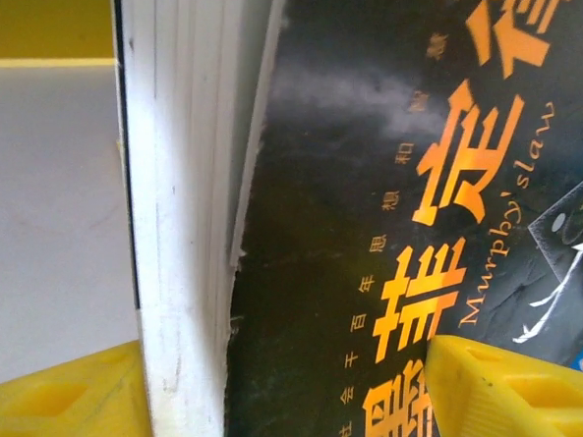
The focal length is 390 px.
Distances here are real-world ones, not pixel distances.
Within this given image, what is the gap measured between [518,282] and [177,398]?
0.305ft

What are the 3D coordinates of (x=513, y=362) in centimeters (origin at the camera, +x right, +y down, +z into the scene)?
(4.3, 2.8, 7.4)

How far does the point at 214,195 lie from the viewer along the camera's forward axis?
0.185 ft

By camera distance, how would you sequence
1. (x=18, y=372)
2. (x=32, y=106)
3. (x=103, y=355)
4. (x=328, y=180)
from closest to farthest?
(x=328, y=180) → (x=103, y=355) → (x=18, y=372) → (x=32, y=106)

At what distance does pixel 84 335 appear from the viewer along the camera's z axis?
0.784ft

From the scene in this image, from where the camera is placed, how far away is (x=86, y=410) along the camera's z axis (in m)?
0.062

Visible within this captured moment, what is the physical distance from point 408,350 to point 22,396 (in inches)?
3.02

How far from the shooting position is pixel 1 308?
209 mm

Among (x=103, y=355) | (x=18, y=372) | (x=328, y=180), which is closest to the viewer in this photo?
(x=328, y=180)

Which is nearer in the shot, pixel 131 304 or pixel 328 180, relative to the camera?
pixel 328 180

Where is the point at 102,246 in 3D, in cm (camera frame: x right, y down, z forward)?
(-12.5, 1.9, 25.6)

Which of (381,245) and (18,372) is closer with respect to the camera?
(381,245)

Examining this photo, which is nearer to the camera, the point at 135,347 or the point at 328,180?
the point at 328,180

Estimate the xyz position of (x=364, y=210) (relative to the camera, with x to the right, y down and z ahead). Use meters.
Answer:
(0.012, -0.001, 0.064)

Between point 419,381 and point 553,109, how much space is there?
7.1 cm

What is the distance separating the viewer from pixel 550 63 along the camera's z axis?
0.244ft

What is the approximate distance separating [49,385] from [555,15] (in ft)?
0.377

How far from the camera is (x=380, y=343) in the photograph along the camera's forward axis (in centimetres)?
8.2

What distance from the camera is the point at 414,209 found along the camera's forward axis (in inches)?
2.75

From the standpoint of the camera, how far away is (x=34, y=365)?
0.710 feet

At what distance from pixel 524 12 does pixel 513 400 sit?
2.55 inches

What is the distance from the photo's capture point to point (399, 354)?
0.087m

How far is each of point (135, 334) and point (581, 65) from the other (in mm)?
273
